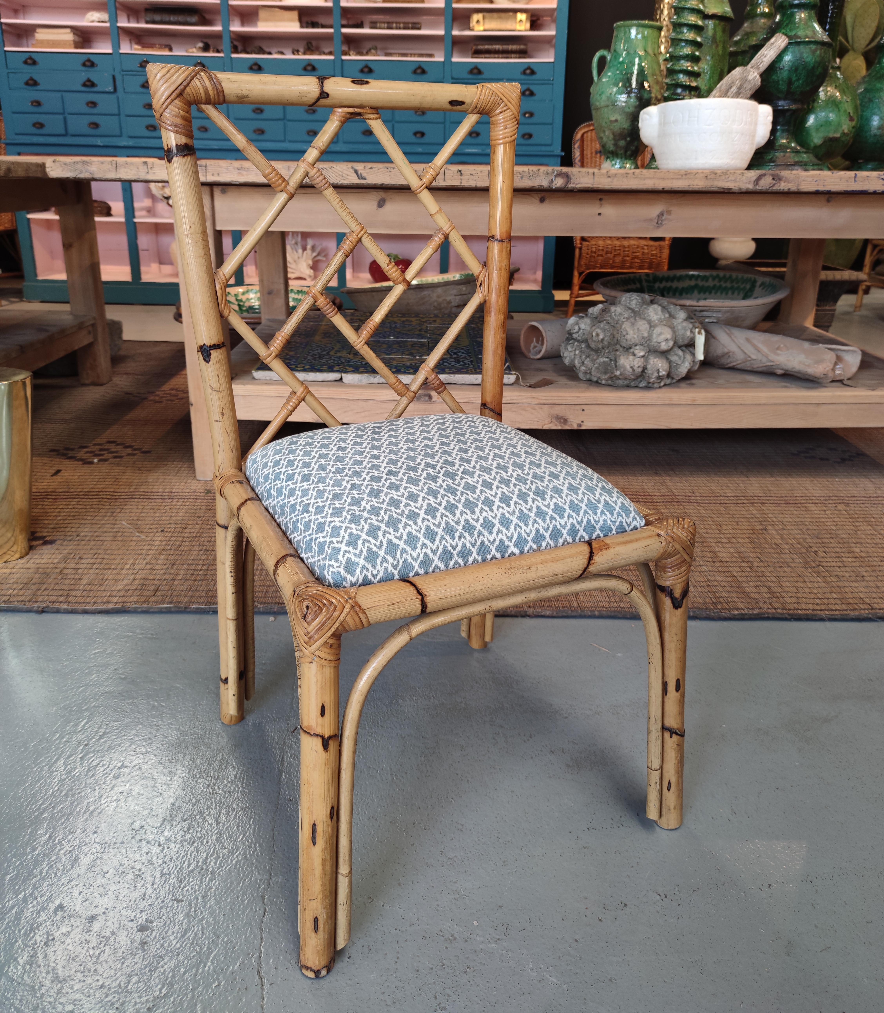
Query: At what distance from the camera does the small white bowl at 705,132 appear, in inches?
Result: Around 99.7 in.
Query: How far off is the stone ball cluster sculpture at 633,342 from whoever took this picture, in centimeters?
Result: Around 268.4 cm.
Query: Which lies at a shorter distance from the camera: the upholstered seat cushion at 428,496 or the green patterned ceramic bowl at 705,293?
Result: The upholstered seat cushion.
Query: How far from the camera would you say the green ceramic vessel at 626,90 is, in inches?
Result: Around 106.3 in.
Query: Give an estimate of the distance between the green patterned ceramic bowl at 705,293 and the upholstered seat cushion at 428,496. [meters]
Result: Around 2.031 m.
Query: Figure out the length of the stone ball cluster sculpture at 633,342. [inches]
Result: Around 13.0 in.
